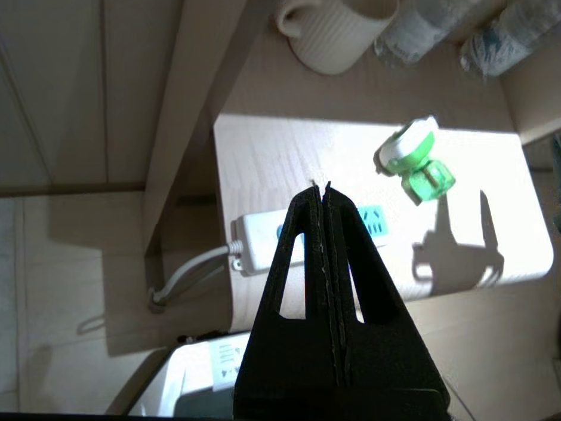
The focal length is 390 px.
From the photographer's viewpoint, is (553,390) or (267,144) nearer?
(267,144)

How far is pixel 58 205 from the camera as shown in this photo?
1016mm

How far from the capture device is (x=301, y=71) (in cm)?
45.0

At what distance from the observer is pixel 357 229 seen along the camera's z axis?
0.11 metres

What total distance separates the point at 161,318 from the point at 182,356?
0.27 metres

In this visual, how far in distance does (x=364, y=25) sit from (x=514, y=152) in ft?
1.10

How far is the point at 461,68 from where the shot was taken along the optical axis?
22.42 inches

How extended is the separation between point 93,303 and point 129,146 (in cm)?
43.4

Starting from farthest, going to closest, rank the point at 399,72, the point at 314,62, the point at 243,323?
the point at 399,72, the point at 314,62, the point at 243,323

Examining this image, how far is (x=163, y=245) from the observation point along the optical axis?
1.09 m

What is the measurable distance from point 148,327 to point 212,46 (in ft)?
2.92

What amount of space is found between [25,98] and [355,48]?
0.55 m

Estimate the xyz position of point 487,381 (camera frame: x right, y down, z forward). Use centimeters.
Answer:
(75.5, 62.4, 138.9)

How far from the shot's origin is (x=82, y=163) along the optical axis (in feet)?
2.94

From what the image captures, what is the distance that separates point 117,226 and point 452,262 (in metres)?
0.88

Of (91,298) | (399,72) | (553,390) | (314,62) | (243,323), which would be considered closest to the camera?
(243,323)

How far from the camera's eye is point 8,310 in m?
0.92

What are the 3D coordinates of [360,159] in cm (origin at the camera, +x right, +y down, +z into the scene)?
(9.3, -6.0, 45.0)

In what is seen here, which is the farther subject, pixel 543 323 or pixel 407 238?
pixel 543 323

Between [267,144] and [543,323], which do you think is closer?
[267,144]

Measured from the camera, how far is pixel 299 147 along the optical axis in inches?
16.54

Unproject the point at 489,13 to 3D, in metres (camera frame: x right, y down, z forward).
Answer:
(0.289, -0.272, 0.529)

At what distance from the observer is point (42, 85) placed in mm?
613
